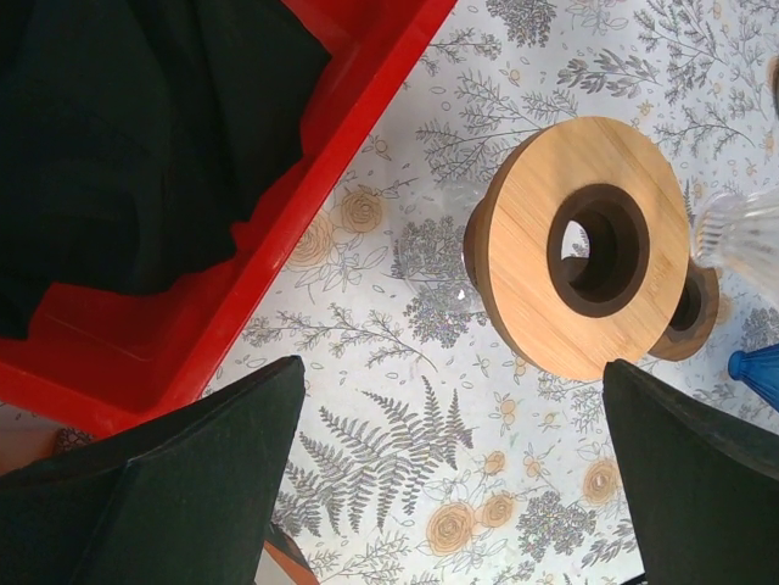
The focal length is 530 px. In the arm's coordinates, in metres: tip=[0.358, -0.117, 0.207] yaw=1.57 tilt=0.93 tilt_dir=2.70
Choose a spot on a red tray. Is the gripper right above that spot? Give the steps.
Red tray: at (119, 356)
Going straight down, the gripper lands at: (299, 310)
Offset right in the picture ≈ -0.094 m
Offset up in the picture ≈ -0.019 m
Picture right, in the arm's axes = (cos(yaw), sin(yaw)) = (cos(1.57), sin(1.57)) = (0.001, 1.000)
Picture up, in the arm's axes = (-sin(yaw), cos(yaw)) = (-1.000, 0.001)
Move = offset right × picture right + offset up × picture up = -0.094 × (0.001, 1.000) + (-0.019) × (-1.000, 0.001) = (0.019, -0.094) m
Target = tip + move = (0.358, -0.117) + (0.019, -0.094) = (0.377, -0.211) m
Distance to move = √(0.019² + (-0.094)²) = 0.096 m
Lined up (within 0.02 m)? 0.096 ≥ 0.02, so no
